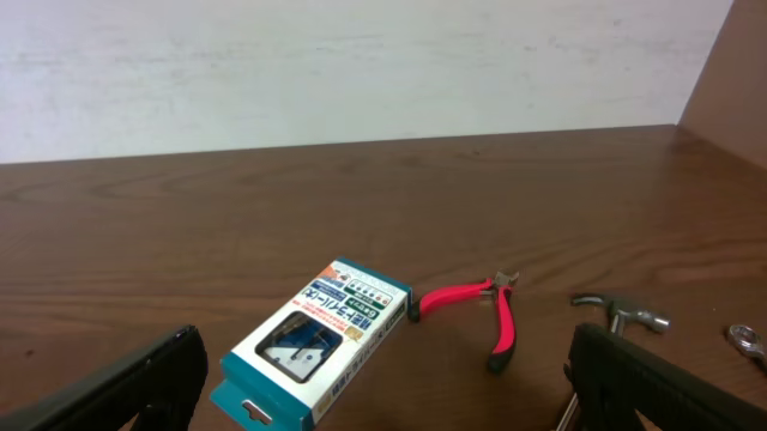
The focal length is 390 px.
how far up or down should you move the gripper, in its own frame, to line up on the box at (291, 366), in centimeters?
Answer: 13.3 centimeters down
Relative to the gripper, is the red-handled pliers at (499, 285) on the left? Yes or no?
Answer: No
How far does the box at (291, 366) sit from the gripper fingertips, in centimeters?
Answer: 19.2 centimeters
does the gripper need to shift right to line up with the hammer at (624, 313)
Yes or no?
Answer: Yes
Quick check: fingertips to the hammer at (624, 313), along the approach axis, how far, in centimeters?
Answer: 17.3 centimeters
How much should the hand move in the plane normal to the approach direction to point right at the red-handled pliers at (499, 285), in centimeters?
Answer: 10.1 centimeters to the right, 12.3 centimeters down
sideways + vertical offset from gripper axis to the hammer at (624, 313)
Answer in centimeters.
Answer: 19.1 centimeters to the right, 12.6 centimeters down
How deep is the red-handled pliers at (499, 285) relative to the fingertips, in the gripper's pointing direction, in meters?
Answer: 0.207 meters
